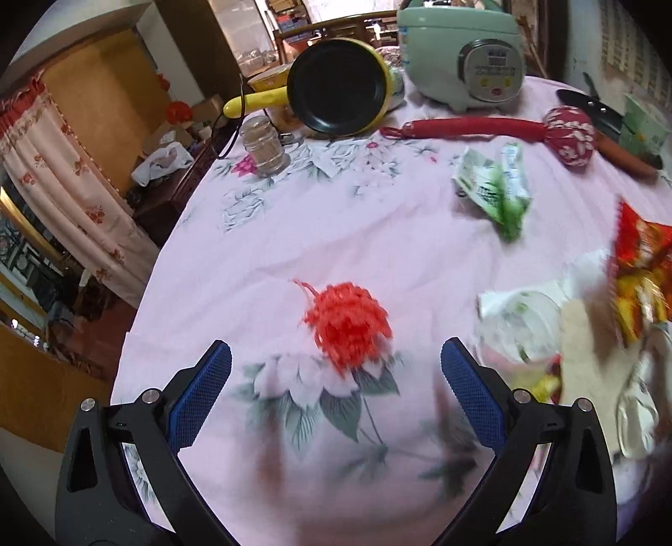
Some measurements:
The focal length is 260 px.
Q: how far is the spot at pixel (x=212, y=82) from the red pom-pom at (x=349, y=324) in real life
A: Roughly 231.9 centimetres.
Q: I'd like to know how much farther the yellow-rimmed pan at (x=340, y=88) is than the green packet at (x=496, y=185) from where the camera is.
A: Around 10.6 centimetres deeper.
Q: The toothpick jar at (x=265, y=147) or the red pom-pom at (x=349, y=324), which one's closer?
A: Looks like the red pom-pom.
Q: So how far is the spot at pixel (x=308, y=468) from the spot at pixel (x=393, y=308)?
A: Close to 12.2 centimetres.
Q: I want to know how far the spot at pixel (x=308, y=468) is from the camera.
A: It's roughly 12.4 centimetres from the lens.
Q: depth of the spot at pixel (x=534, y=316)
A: Looks like 13.1 centimetres.
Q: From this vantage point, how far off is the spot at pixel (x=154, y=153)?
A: About 122.4 centimetres from the camera.
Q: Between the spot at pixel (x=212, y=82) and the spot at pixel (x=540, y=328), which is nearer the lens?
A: Looks like the spot at pixel (x=540, y=328).
